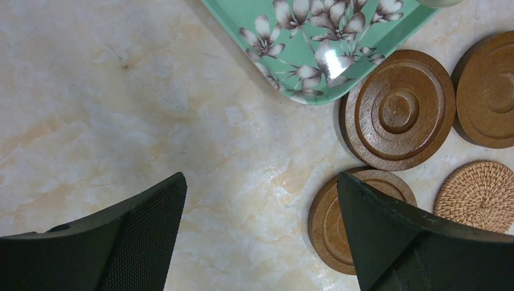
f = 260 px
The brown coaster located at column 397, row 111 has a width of 11.0 cm.
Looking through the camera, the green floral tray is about 22.0 cm away.
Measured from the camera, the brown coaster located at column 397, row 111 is 23.9 cm away.
